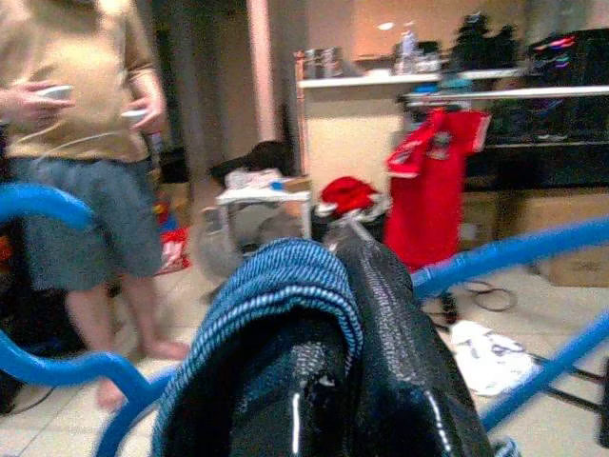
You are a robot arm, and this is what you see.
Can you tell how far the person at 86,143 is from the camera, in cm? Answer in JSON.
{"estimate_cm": 102.8}
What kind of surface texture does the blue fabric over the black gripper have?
Ribbed, with fine ridges
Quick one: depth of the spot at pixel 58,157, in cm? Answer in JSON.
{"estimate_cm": 100.8}
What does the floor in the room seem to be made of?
Tiles
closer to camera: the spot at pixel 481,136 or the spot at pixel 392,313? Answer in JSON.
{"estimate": "spot at pixel 392,313"}
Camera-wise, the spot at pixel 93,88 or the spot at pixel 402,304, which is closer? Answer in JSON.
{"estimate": "spot at pixel 402,304"}
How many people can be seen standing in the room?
One
